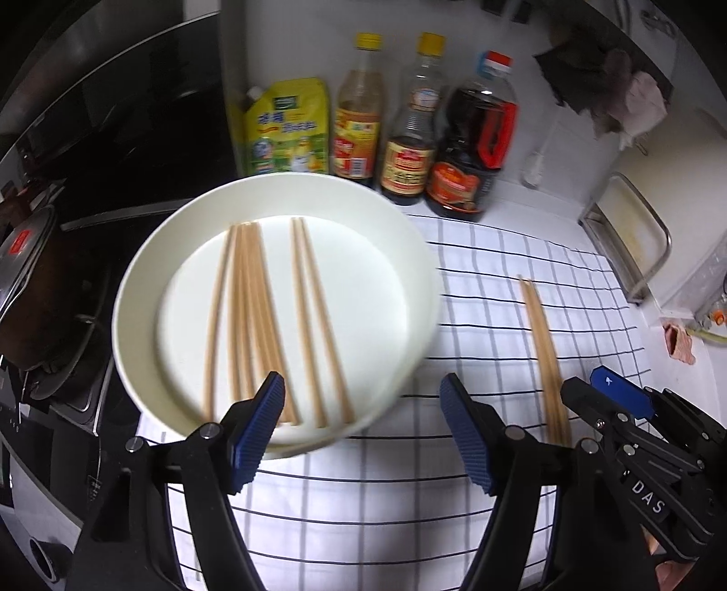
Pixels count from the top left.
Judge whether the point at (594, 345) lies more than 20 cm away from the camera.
Yes
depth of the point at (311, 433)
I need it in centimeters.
Approx. 19.7 cm
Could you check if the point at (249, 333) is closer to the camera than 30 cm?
Yes
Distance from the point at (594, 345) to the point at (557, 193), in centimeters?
Approx. 32.1 cm
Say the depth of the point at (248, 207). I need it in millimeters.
Approx. 302 mm
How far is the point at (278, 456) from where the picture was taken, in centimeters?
Approx. 13.7 cm
